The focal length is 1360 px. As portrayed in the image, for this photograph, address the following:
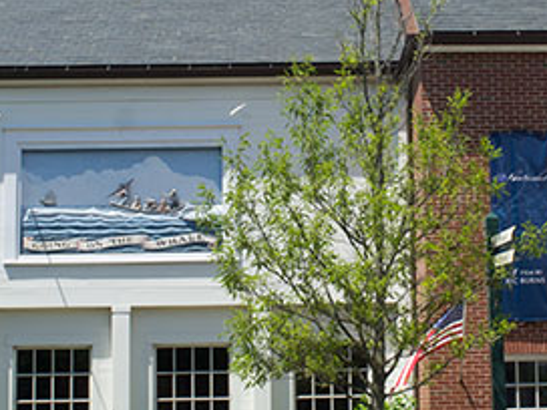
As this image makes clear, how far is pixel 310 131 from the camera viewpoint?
544 inches

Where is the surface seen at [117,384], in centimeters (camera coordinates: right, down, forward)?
(-212, 246, 1873)

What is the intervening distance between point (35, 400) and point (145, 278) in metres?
2.29

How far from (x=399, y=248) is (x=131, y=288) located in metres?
6.41

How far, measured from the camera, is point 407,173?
13.9 m

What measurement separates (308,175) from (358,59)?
1512 mm

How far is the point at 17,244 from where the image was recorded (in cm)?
1904

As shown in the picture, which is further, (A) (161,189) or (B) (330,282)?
(A) (161,189)

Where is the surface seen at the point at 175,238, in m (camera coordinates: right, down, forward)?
(-1.35, 0.46, 18.94)

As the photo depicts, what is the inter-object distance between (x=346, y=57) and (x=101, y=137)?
244 inches

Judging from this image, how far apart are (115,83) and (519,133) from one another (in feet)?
19.0

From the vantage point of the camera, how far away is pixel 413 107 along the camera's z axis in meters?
18.1

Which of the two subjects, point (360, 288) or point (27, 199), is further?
point (27, 199)

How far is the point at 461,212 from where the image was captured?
49.0 ft

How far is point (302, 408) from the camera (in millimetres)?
18933

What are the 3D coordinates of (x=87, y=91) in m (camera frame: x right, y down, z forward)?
(-2.62, -1.61, 19.35)

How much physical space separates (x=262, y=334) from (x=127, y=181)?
5.66 metres

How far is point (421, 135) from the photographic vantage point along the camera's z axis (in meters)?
13.7

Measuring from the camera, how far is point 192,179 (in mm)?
19060

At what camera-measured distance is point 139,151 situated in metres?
19.2

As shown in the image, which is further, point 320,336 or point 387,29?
point 387,29
